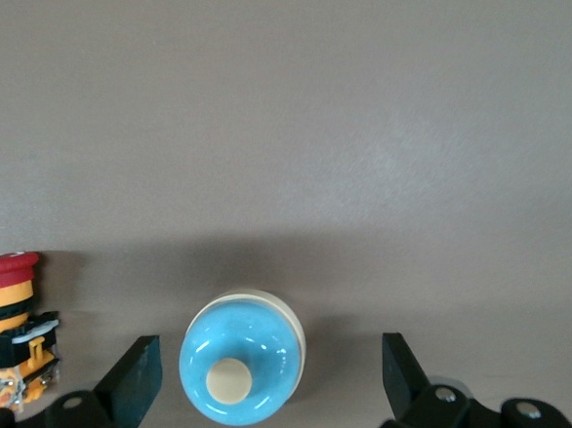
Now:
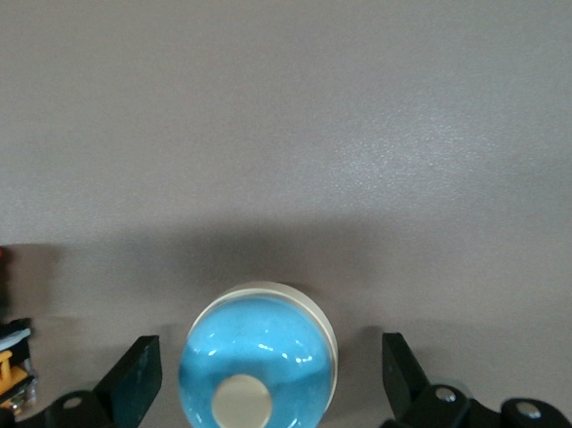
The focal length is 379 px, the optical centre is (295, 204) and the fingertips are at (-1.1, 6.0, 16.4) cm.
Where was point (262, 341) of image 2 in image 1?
[246, 334]
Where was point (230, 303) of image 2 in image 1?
[222, 305]
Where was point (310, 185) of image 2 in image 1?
[302, 207]
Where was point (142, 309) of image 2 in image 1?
[150, 307]
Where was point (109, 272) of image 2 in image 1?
[125, 276]
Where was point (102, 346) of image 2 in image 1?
[116, 336]
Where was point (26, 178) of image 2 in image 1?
[61, 198]
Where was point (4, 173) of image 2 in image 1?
[43, 192]
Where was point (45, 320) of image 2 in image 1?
[70, 313]
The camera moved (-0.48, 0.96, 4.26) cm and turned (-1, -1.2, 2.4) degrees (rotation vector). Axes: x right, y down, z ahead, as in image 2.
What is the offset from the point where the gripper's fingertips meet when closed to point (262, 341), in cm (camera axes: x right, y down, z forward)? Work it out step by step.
Same point in image 1: (246, 334)
Lens distortion: small
With the camera's turn undone = (246, 334) rotated by (1, 1.2, -2.4) degrees = (260, 328)
Shift in y = 328 - 341 = -13 px
Pixels from centre = 328 - 204 = 124 px
Depth = (focal length * move down - pixels from centre * move ahead) / shift = (379 * 0.96 - 124 * 4.26) / (-13) = (363.84 - 528.24) / (-13) = -164.4 / (-13) = 12.6 cm
Right of the camera = (x - centre x) * depth / focal length = (262 - 295) * 12.6 / 379 = -1.1 cm
Down from the camera = (y - centre y) * depth / focal length = (341 - 204) * 12.6 / 379 = 4.6 cm
From the fingertips = (right, down, depth) - fingertips = (-1.1, 4.6, 12.6) - (-1.1, 6.0, 16.4) = (0.0, -1.4, -3.8) cm
Would the fingertips close on that exact spot? no
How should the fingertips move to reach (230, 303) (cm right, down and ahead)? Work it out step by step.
Same point in image 1: (222, 305)
Lens distortion: small
With the camera's turn undone = (222, 305) rotated by (1, 1.2, -2.4) degrees = (235, 300)
Shift in x = 235 - 230 = 5 px, too small to triangulate
Depth ≈ 14.5 cm
Right of the camera = (x - centre x) * depth / focal length = (230 - 295) * 14.5 / 379 = -2.5 cm
Down from the camera = (y - centre y) * depth / focal length = (303 - 204) * 14.5 / 379 = 3.8 cm
From the fingertips = (right, down, depth) - fingertips = (-2.5, 3.8, 14.5) - (-1.1, 6.0, 16.4) = (-1.4, -2.2, -1.9) cm
Would the fingertips close on that exact spot? no
